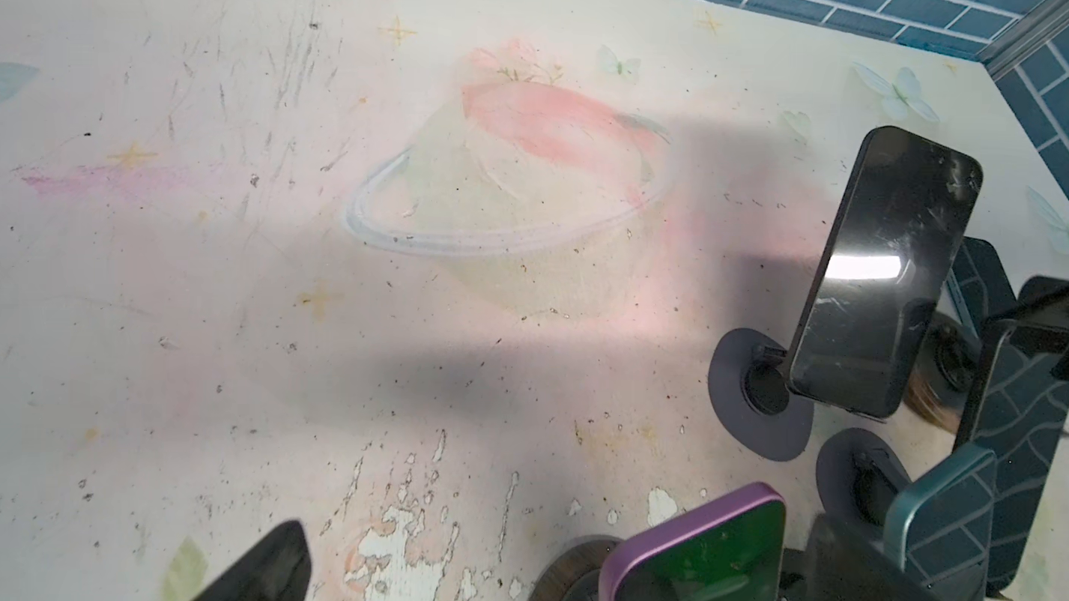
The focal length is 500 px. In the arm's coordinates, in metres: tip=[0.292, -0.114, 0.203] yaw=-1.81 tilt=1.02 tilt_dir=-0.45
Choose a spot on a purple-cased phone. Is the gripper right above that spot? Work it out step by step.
Purple-cased phone: pixel (685, 526)
Where the gripper would land: (425, 556)
Offset right in the picture ≈ 0.063 m
Offset up in the picture ≈ 0.005 m
Picture right, in the arm's axes = (cos(yaw), sin(yaw)) = (cos(-1.81), sin(-1.81)) = (-0.237, -0.972)
Picture up, in the arm's axes = (-sin(yaw), cos(yaw)) = (0.972, -0.237)
Move = offset right × picture right + offset up × picture up = 0.063 × (-0.237, -0.972) + 0.005 × (0.972, -0.237) = (-0.010, -0.062) m
Target = tip + move = (0.292, -0.114) + (-0.010, -0.062) = (0.282, -0.176) m
Distance to move = √((-0.010)² + (-0.062)²) = 0.063 m
Lined up (within 0.02 m)? 0.063 ≥ 0.02, so no
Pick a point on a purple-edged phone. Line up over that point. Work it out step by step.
Purple-edged phone: pixel (685, 578)
Where the gripper would land: (425, 556)
Offset right in the picture ≈ 0.066 m
Offset up in the picture ≈ -0.009 m
Picture right, in the arm's axes = (cos(yaw), sin(yaw)) = (cos(-1.81), sin(-1.81)) = (-0.237, -0.972)
Picture up, in the arm's axes = (-sin(yaw), cos(yaw)) = (0.972, -0.237)
Move = offset right × picture right + offset up × picture up = 0.066 × (-0.237, -0.972) + (-0.009) × (0.972, -0.237) = (-0.024, -0.062) m
Target = tip + move = (0.292, -0.114) + (-0.024, -0.062) = (0.268, -0.176) m
Distance to move = √((-0.024)² + (-0.062)²) = 0.066 m
Lined up before moving (within 0.02 m)? 0.066 ≥ 0.02, so no
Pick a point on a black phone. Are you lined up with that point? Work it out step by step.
Black phone: pixel (905, 210)
Where the gripper would land: (425, 556)
Offset right in the picture ≈ 0.227 m
Offset up in the picture ≈ 0.150 m
Picture right, in the arm's axes = (cos(yaw), sin(yaw)) = (cos(-1.81), sin(-1.81)) = (-0.237, -0.972)
Picture up, in the arm's axes = (-sin(yaw), cos(yaw)) = (0.972, -0.237)
Move = offset right × picture right + offset up × picture up = 0.227 × (-0.237, -0.972) + 0.150 × (0.972, -0.237) = (0.092, -0.256) m
Target = tip + move = (0.292, -0.114) + (0.092, -0.256) = (0.384, -0.370) m
Distance to move = √(0.092² + (-0.256)²) = 0.272 m
Lined up (within 0.02 m)? 0.272 ≥ 0.02, so no
